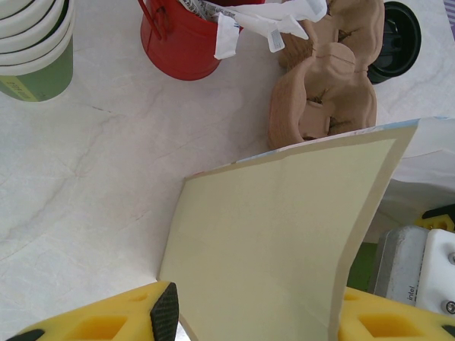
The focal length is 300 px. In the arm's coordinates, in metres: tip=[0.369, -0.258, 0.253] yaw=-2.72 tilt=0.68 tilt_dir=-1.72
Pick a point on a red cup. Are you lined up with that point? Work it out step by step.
Red cup: at (178, 38)
Spot straight below the gripper: (148, 240)
Offset right in the picture ≈ 0.009 m
Offset up in the picture ≈ 0.171 m
Picture right, in the arm's axes = (cos(yaw), sin(yaw)) = (cos(-2.72), sin(-2.72)) = (-0.912, -0.409)
Picture up, in the arm's axes = (-sin(yaw), cos(yaw)) = (0.409, -0.912)
Move = offset right × picture right + offset up × picture up = 0.009 × (-0.912, -0.409) + 0.171 × (0.409, -0.912) = (0.062, -0.160) m
Goal = tip + move = (0.369, -0.258) + (0.062, -0.160) = (0.431, -0.418) m
Length of the move = √(0.062² + (-0.160)²) = 0.172 m
Lined up (within 0.02 m)? 0.172 ≥ 0.02, so no
